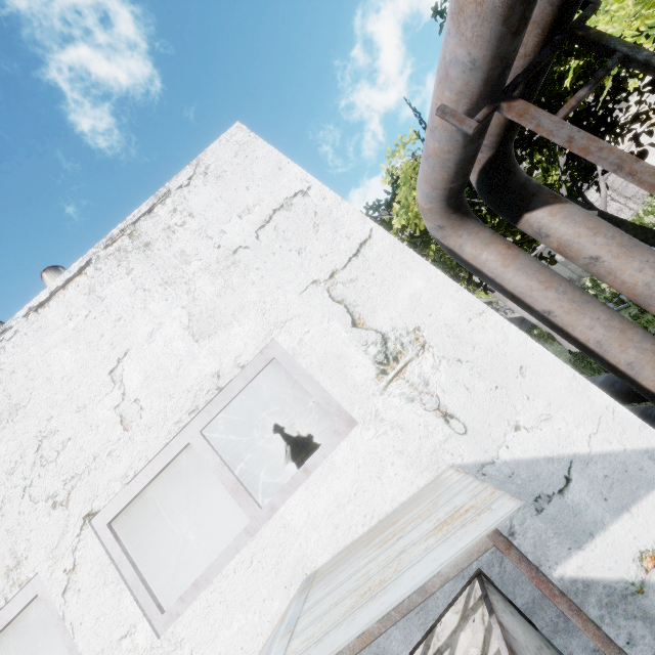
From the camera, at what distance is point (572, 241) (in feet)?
13.7

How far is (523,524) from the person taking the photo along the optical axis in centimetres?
292

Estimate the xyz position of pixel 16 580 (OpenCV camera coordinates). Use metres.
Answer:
(-3.17, 2.59, 3.34)

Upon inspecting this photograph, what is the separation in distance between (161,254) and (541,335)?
66.6 feet

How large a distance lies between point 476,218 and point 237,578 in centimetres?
487

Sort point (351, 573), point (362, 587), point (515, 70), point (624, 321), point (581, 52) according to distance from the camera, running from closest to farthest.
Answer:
point (362, 587) → point (351, 573) → point (515, 70) → point (624, 321) → point (581, 52)

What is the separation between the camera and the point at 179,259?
13.8ft

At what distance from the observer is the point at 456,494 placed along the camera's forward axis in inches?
90.6

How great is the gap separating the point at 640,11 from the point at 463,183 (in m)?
3.04

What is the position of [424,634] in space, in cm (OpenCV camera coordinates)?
(82, 261, 279)

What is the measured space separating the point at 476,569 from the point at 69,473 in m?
4.24

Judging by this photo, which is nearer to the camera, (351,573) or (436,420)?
(351,573)

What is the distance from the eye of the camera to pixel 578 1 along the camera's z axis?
2684 mm

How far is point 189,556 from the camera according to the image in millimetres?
19828

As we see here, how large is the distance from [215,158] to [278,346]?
116 inches

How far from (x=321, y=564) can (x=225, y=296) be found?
2.98m

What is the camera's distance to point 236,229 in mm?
4227

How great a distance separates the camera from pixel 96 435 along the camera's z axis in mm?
3678

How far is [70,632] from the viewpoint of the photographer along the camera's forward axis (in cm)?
314

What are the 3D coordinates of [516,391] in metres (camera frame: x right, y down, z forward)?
(1.87, 0.63, 3.24)

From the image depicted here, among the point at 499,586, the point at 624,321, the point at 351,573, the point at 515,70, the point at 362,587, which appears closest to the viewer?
the point at 362,587

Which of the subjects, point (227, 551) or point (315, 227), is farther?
point (315, 227)

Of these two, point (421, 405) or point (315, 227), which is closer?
point (421, 405)
